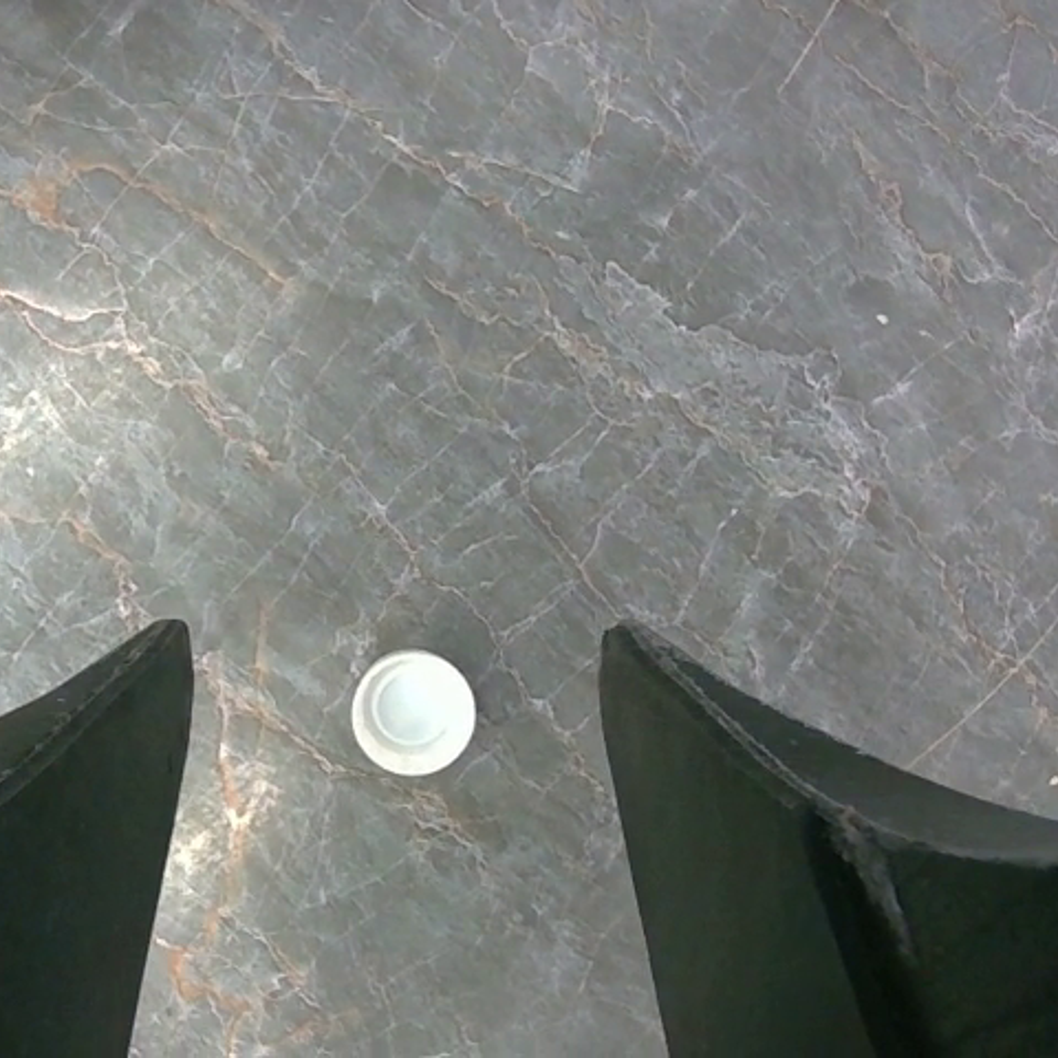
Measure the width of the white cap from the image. 33 millimetres.
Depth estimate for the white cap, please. 253 millimetres.
